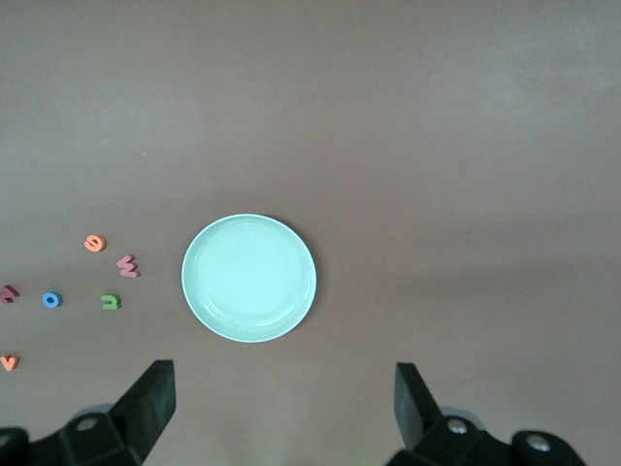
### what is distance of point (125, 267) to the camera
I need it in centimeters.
57.5 cm

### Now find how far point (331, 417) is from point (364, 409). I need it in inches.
2.3 in

